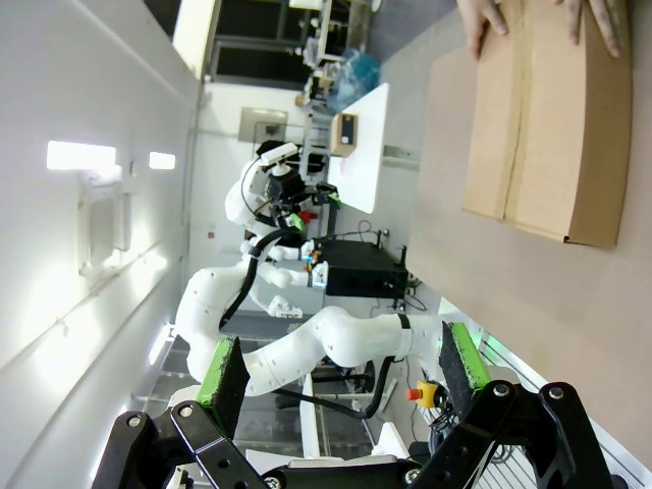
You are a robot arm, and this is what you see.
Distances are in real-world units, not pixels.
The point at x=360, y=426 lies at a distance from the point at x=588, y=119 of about three hundred sixty centimetres.
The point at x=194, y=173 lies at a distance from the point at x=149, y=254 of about one hundred eighty-one centimetres.
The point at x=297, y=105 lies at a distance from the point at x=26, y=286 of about four hundred twenty-one centimetres.
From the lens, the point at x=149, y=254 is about three hundred fifty-seven centimetres away.
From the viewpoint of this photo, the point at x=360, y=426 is three hundred thirty-eight centimetres away.
